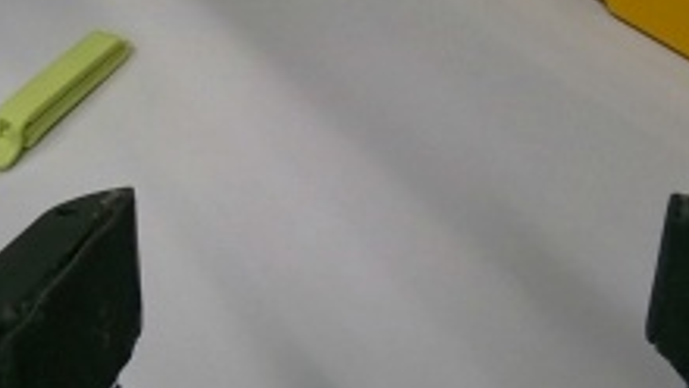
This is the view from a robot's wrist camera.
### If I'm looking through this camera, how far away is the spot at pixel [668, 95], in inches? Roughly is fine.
9 inches

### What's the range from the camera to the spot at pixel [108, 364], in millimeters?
82 millimeters

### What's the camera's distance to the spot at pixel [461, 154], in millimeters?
218 millimeters

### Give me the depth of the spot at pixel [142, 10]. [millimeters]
270 millimeters

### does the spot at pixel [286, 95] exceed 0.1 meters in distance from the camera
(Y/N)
Y

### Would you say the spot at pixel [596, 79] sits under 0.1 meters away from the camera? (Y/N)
N

